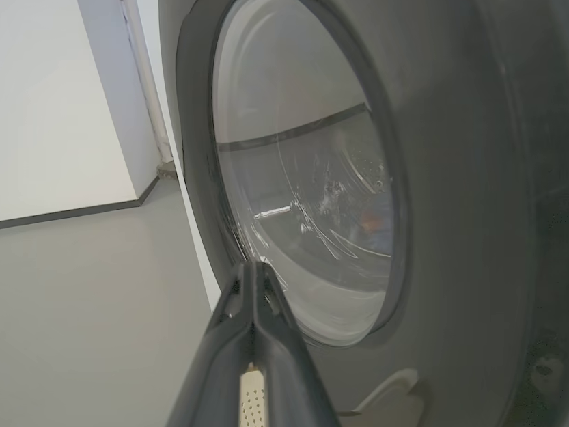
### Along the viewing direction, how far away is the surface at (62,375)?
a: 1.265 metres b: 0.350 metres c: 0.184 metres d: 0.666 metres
d: 0.666 metres

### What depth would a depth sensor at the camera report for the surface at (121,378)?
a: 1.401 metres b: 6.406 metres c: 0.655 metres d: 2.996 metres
c: 0.655 metres

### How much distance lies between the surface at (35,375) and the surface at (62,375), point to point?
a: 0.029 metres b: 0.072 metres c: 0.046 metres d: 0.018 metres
b: 0.072 metres

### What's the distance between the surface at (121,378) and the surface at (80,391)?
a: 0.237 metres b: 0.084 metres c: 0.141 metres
b: 0.084 metres

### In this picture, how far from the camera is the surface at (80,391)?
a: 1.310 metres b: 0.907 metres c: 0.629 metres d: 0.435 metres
c: 0.629 metres

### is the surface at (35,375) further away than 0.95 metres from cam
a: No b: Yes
a: No

